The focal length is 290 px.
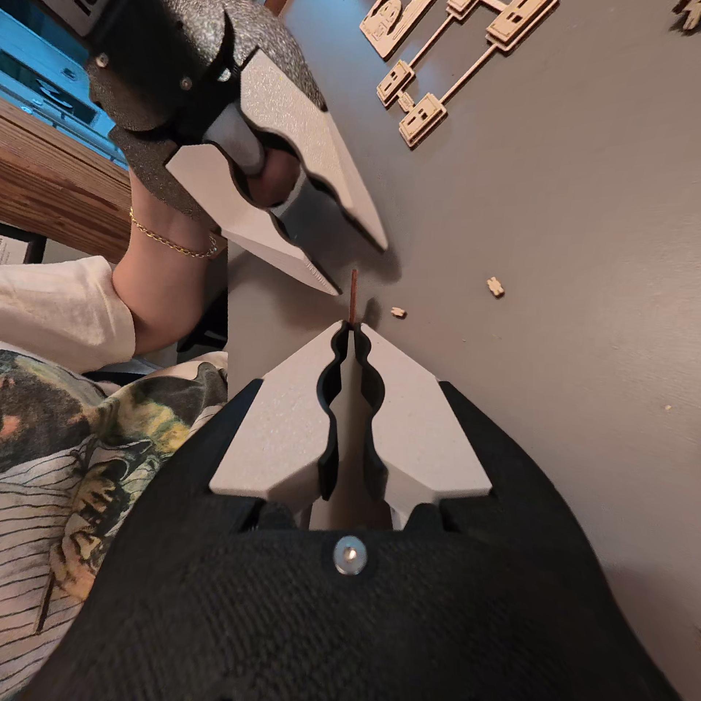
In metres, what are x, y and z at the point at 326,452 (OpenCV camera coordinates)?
(-0.006, 0.025, 0.072)

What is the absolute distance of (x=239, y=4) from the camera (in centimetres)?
13.0

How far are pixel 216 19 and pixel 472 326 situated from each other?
17.3 centimetres

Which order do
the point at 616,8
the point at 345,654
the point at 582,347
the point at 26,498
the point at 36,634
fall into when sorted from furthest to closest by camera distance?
1. the point at 26,498
2. the point at 36,634
3. the point at 616,8
4. the point at 582,347
5. the point at 345,654

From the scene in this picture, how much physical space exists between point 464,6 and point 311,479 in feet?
0.878

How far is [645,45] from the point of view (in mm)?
108

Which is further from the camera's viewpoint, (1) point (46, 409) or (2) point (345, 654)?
(1) point (46, 409)

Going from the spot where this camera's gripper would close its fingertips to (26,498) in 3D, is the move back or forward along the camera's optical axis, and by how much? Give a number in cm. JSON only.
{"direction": "forward", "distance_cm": 4.5}

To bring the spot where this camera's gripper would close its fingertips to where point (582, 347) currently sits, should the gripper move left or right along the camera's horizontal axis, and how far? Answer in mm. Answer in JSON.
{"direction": "right", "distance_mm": 77}

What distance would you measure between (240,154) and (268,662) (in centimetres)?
20.5

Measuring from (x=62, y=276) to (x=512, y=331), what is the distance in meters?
0.402

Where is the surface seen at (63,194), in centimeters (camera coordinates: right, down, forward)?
(-60.6, -32.9, 62.1)

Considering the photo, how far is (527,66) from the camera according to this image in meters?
0.140

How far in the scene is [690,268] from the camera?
0.279 ft

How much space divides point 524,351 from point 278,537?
0.101 m

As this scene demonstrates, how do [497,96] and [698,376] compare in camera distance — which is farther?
[497,96]

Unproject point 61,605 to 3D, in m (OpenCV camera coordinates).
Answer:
(-0.179, 0.158, 0.182)

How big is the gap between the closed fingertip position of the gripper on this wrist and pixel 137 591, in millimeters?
123

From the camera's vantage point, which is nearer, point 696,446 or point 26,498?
point 696,446

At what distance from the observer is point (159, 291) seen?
301mm

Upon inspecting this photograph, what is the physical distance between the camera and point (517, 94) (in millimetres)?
140

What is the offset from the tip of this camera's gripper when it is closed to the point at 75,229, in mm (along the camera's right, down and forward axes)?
(-632, -264, 524)

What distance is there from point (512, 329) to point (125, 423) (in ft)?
1.034

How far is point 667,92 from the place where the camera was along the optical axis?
0.100 metres

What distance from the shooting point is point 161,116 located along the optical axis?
5.33 inches

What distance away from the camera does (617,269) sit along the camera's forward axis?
0.316 ft

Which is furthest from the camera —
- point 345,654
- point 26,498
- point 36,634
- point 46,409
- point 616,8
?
point 46,409
